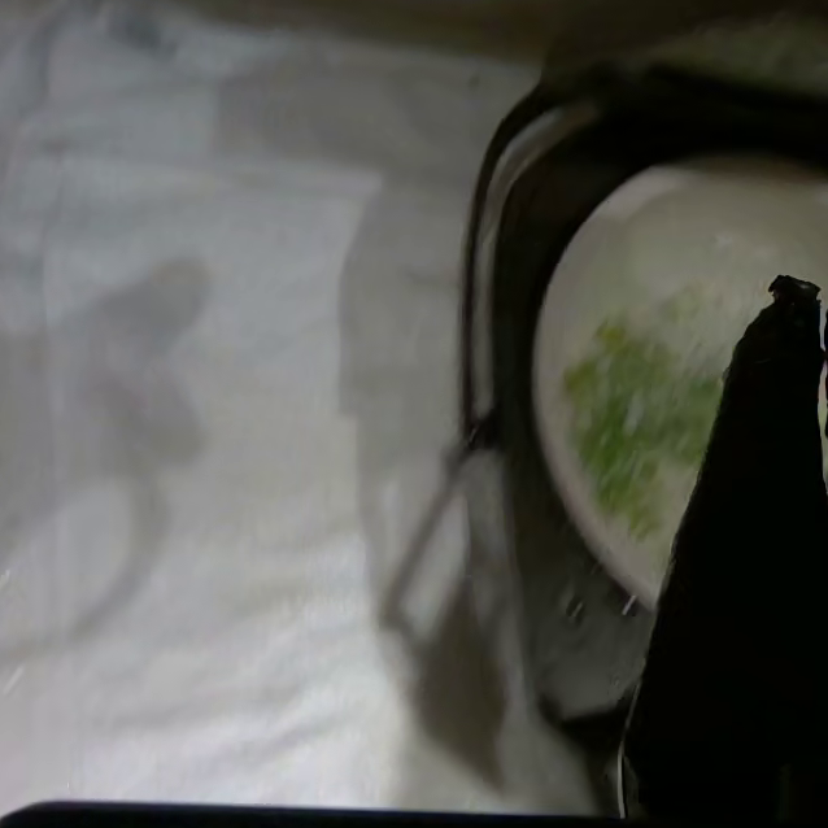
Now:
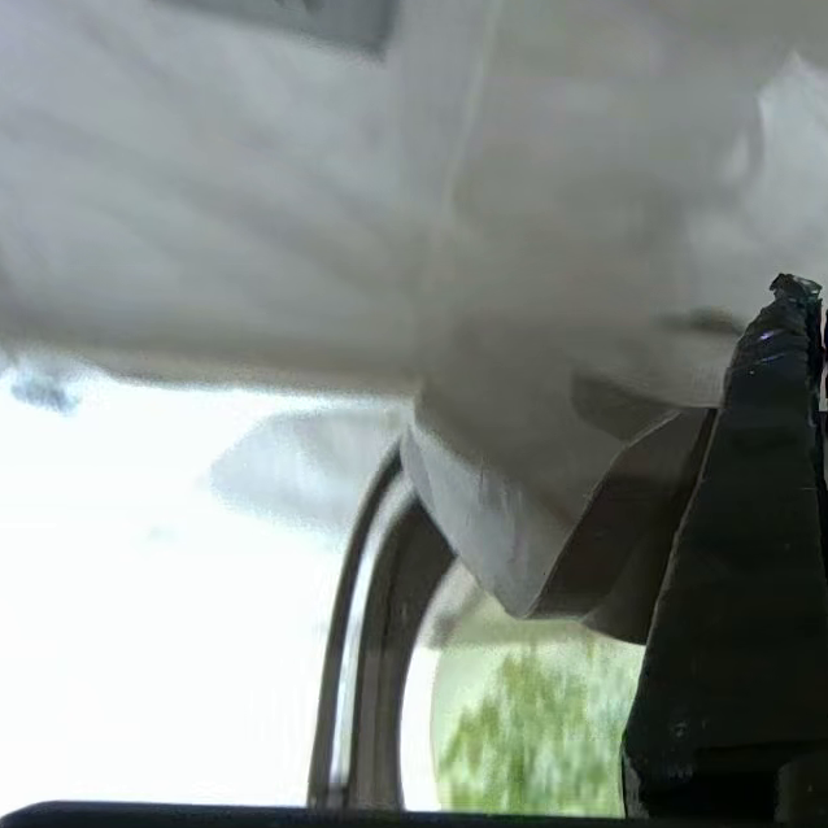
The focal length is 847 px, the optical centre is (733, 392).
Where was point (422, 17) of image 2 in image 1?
out of view
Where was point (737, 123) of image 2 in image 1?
out of view
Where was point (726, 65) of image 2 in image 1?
out of view
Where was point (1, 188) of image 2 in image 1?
out of view
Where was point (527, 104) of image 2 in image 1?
out of view
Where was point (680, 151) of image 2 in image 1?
out of view
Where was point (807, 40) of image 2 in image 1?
out of view
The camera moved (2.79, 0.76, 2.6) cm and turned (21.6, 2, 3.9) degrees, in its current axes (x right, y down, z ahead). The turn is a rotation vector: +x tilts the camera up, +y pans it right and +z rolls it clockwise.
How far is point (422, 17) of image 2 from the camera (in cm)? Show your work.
Match in image 1: out of view, so can't triangulate
Estimated depth ≈ 35.7 cm
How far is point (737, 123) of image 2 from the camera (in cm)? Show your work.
Match in image 1: out of view, so can't triangulate
Estimated depth ≈ 43.8 cm
